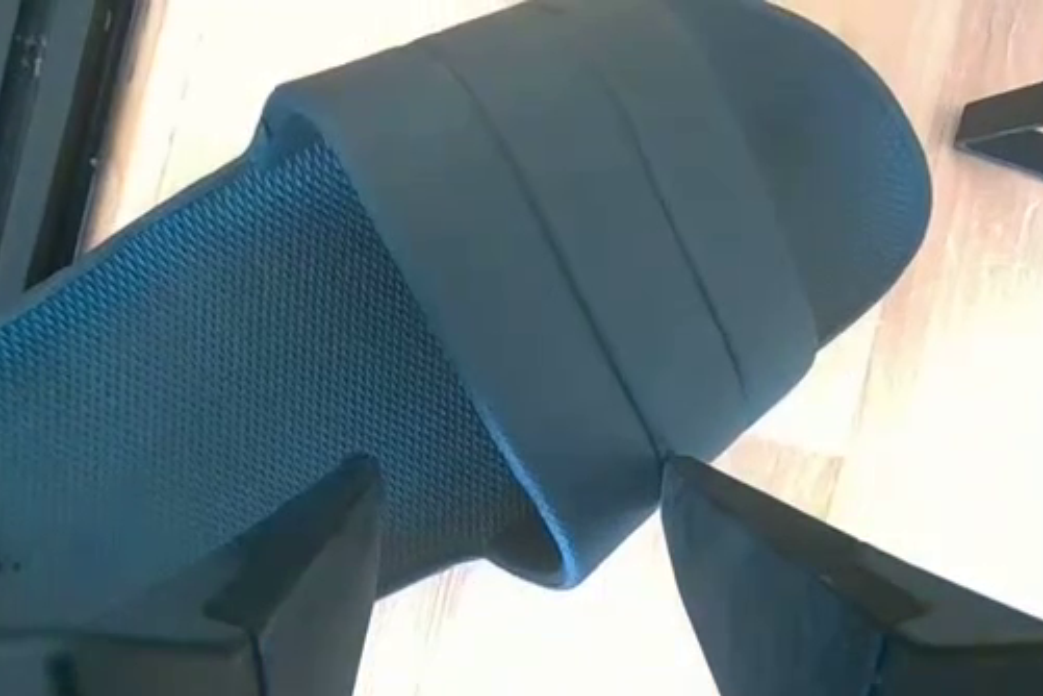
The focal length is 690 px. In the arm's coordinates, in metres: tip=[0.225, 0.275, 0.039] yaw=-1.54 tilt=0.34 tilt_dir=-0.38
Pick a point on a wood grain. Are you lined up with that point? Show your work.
Wood grain: at (948, 440)
Where the gripper would land: (544, 490)
Gap right in the picture ≈ 0.134 m
Gap up in the picture ≈ -0.004 m
Picture right, in the arm's axes = (cos(yaw), sin(yaw)) = (cos(-1.54), sin(-1.54)) = (0.031, -1.000)
Picture up, in the arm's axes = (-sin(yaw), cos(yaw)) = (1.000, 0.031)
Move = gap right × picture right + gap up × picture up = 0.134 × (0.031, -1.000) + (-0.004) × (1.000, 0.031) = (0.000, -0.134) m
New position = tip + move = (0.225, 0.275) + (0.000, -0.134) = (0.225, 0.141) m
Distance to move = √(0.000² + (-0.134)²) = 0.134 m
Lined up (within 0.02 m)? 0.134 ≥ 0.02, so no
